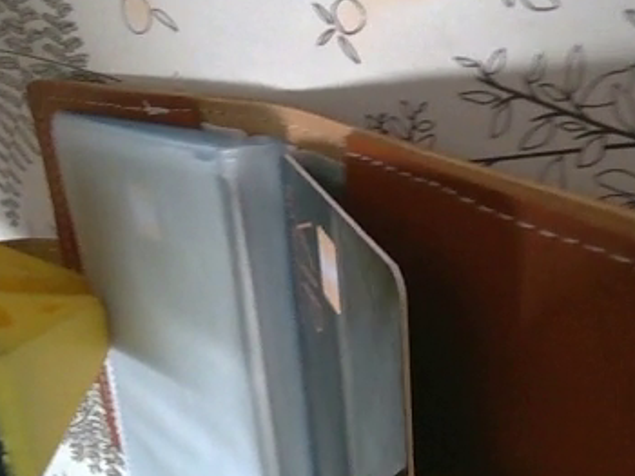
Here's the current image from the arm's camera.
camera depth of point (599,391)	8.3 cm
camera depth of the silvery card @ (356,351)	11.5 cm
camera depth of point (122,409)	18.2 cm
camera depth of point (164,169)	12.9 cm
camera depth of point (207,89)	13.4 cm
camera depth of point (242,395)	13.6 cm
